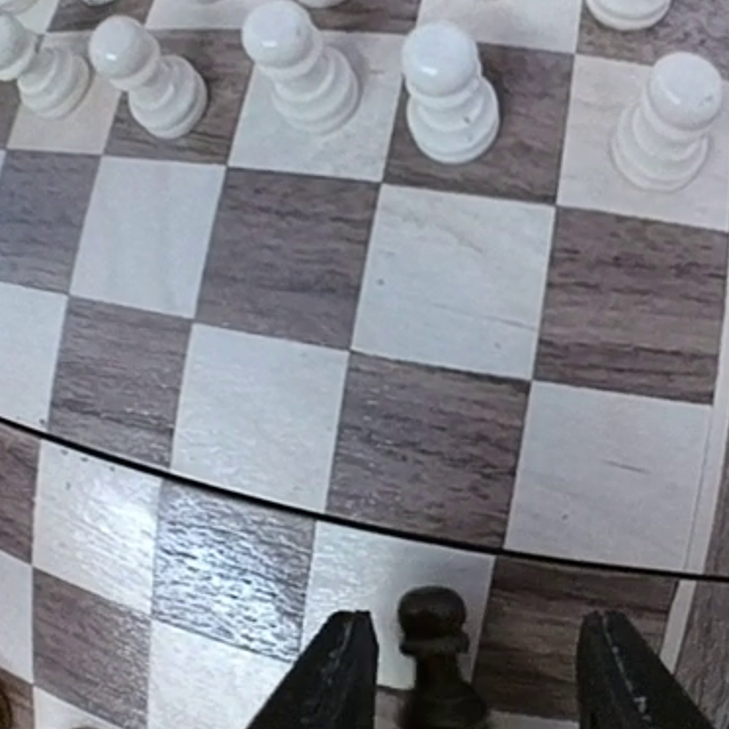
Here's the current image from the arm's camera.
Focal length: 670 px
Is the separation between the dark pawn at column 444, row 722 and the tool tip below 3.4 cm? Yes
